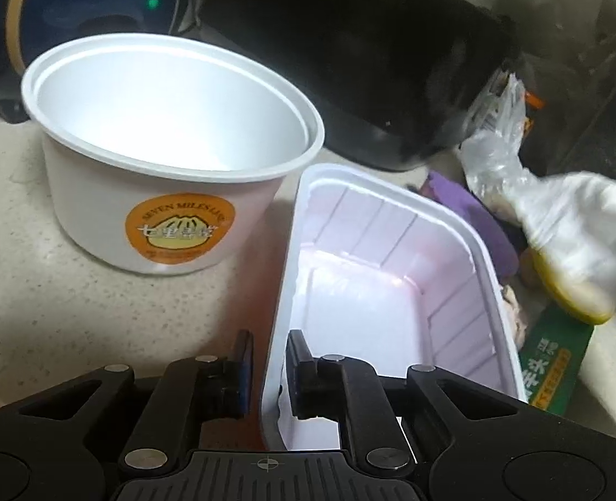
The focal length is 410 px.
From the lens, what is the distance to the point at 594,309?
267 mm

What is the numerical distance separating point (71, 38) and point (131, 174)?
0.420 feet

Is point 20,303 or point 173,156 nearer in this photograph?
point 20,303

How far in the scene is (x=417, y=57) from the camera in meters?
0.28

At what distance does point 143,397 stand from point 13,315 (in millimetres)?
108

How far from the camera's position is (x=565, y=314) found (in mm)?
280

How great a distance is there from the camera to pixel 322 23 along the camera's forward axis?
11.18 inches

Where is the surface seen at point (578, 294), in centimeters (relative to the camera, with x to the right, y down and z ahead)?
(21.8, 3.7, 27.3)

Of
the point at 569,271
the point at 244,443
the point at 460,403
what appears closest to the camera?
the point at 460,403

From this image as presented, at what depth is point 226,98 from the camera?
0.23 meters

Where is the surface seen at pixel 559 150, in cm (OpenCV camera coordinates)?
(28.2, -10.6, 38.1)

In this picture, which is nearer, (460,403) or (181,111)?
(460,403)

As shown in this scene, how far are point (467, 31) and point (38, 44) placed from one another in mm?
292

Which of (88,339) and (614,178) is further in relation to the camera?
(614,178)

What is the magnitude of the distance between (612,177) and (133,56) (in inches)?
17.31

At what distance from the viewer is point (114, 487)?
1.99 inches

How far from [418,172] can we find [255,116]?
0.21m

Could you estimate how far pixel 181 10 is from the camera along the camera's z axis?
9.68 inches

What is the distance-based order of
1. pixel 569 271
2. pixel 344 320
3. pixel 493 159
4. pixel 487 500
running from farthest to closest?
pixel 493 159 > pixel 569 271 > pixel 344 320 > pixel 487 500

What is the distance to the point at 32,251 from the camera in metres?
0.17

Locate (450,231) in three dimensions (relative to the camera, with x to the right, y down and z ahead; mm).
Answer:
(84, -11, 231)

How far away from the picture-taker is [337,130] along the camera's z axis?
327 mm

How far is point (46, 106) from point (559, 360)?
33.5cm
